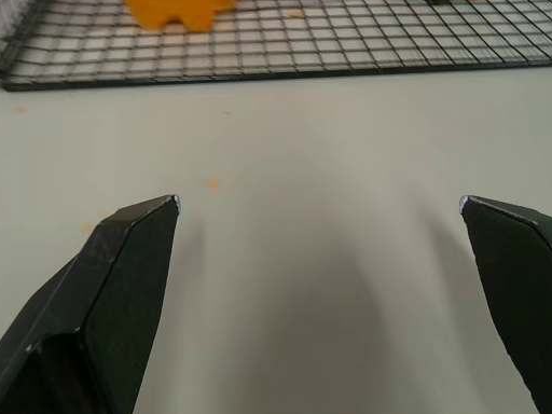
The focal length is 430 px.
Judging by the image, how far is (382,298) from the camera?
124 mm

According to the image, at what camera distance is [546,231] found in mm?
75

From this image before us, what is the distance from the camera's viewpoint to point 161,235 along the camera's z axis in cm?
9.5

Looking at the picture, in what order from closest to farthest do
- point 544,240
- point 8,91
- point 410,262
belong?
point 544,240
point 410,262
point 8,91

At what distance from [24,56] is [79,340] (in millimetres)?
197

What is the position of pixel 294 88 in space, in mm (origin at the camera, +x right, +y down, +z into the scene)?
(9, -54, 193)

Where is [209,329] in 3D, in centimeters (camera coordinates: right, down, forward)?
(-1.8, 3.3, 11.7)

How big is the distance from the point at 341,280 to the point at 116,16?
19.9 cm

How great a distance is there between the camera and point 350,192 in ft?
0.496

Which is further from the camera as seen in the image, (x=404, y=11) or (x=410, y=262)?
(x=404, y=11)

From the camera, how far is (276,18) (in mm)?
231

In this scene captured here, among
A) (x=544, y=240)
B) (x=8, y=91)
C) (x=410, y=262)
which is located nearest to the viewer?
(x=544, y=240)

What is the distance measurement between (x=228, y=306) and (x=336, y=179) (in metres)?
0.062

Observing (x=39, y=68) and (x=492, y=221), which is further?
(x=39, y=68)

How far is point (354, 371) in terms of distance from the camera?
11.0 cm

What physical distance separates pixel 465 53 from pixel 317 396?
18.3cm

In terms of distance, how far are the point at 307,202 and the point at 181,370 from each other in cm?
6.8

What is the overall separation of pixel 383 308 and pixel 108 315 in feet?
0.262

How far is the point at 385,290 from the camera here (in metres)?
0.126

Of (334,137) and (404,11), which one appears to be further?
(404,11)

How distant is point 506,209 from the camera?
87 millimetres

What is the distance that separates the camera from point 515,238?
0.266 ft

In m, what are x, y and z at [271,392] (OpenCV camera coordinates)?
(-0.001, 0.046, 0.107)
